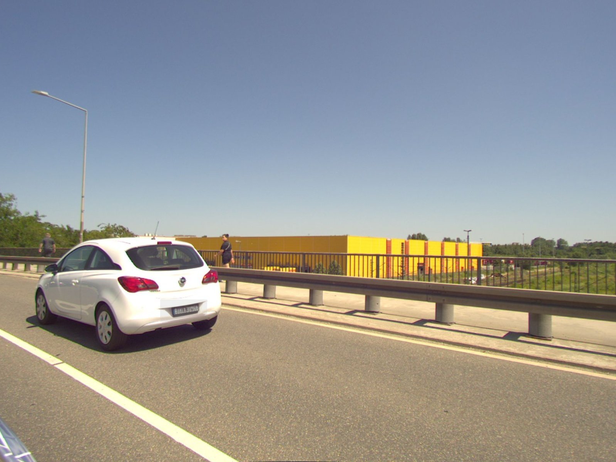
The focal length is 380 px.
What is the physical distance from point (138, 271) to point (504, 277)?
281 inches

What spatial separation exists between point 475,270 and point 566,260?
167 cm

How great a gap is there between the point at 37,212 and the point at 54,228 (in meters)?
4.89

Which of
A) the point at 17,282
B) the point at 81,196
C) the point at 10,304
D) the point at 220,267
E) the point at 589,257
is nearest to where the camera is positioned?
the point at 220,267

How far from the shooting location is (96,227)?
57.4 meters

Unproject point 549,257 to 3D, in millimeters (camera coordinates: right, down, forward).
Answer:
(4703, 509, 7651)

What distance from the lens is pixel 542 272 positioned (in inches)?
305

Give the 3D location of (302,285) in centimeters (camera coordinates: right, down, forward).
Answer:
(-12, 106, 772)

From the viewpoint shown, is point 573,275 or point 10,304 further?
point 10,304

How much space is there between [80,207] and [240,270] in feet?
62.0

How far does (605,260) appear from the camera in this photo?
7121 mm

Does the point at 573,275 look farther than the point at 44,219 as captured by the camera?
No

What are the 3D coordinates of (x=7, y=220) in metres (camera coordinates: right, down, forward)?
(-32.87, -1.12, 41.05)

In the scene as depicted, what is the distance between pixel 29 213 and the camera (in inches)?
1801

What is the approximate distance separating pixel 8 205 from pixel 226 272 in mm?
50489

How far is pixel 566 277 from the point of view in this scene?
7501 millimetres

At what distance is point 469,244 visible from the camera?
161 ft

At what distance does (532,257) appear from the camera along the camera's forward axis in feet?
25.7

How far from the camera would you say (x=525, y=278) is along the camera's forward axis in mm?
7896

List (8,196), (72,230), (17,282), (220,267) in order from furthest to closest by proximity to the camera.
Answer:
1. (72,230)
2. (8,196)
3. (17,282)
4. (220,267)

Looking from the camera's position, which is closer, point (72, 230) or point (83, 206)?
point (83, 206)

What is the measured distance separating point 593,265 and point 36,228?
57.0 meters

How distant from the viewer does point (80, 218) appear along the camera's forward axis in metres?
20.4
